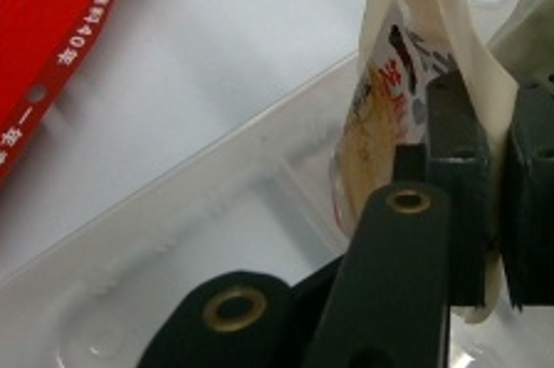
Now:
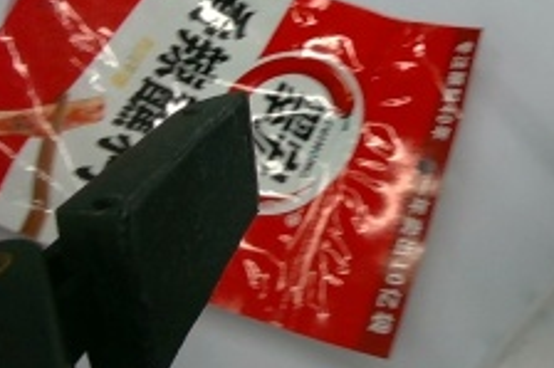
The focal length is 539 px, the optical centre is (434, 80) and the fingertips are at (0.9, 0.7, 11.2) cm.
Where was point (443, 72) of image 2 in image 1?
out of view
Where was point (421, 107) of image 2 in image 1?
[55, 26]
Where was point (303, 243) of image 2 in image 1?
out of view
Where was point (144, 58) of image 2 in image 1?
out of view
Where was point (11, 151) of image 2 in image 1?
out of view
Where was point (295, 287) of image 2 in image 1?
out of view
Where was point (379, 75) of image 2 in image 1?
out of view
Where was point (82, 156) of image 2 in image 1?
out of view
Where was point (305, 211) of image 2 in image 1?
out of view
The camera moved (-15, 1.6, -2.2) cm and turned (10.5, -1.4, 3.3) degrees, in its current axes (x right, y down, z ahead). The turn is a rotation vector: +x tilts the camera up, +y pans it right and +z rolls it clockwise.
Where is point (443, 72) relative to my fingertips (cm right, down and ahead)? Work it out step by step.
Same point in image 1: out of view, so can't triangulate
Estimated depth ≈ 26.3 cm
Right of the camera = (x − centre x) × depth / focal length = (443 − 434) × 26.3 / 539 = 0.4 cm
Down from the camera = (y − centre y) × depth / focal length = (72 − 80) × 26.3 / 539 = -0.4 cm
From the fingertips = (right, down, depth) − fingertips = (0.4, -0.4, 26.3) − (0.9, 0.7, 11.2) = (-0.5, -1.1, 15.1) cm
Between the fingers? no
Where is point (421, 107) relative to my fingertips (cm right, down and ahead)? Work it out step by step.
Same point in image 1: (55, 26)
Lens distortion: small
With the camera's turn undone = (55, 26) rotated by (-10.5, 1.4, -3.3) degrees = (74, 146)
Shift in x = 74 − 421 = -347 px
Pixels from centre = 74 − 434 = -360 px
Depth = (focal length × move right − pixels from centre × move ahead) / shift = (539 × (-15) − (-360) × (-2.2)) / (-347) = (-8085 − 792) / (-347) = -8877 / (-347) = 25.6 cm
Right of the camera = (x − centre x) × depth / focal length = (421 − 434) × 25.6 / 539 = -0.6 cm
Down from the camera = (y − centre y) × depth / focal length = (107 − 80) × 25.6 / 539 = 1.3 cm
From the fingertips = (right, down, depth) − fingertips = (-0.6, 1.3, 25.6) − (0.9, 0.7, 11.2) = (-1.5, 0.6, 14.4) cm
Between the fingers? no
